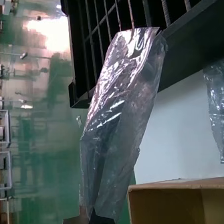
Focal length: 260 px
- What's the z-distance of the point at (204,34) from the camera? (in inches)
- Somewhere near 14.7 inches.
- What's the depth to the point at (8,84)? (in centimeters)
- Roughly 671.6 centimeters.
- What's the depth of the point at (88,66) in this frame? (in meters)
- I'd estimate 0.630 meters.
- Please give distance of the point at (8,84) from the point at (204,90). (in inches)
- roughly 271.9 inches
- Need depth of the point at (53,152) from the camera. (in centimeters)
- Depth: 375.9 centimeters.
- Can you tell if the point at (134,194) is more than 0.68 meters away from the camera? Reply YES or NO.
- NO
